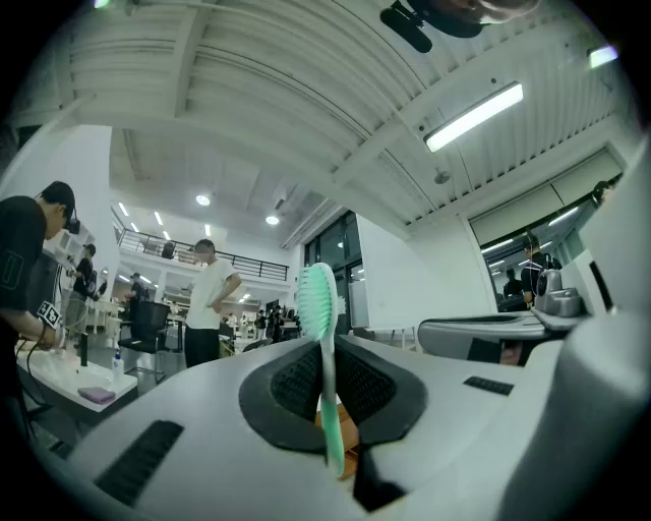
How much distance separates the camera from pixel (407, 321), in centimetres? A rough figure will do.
approximately 251 centimetres
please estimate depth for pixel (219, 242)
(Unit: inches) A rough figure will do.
approximately 214 inches
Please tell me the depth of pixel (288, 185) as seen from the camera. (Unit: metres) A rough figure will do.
approximately 4.60 metres
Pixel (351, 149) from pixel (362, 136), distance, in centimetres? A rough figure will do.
approximately 18 centimetres
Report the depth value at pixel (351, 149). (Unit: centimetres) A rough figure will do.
approximately 142 centimetres
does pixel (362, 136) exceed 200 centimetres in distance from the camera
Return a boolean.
false
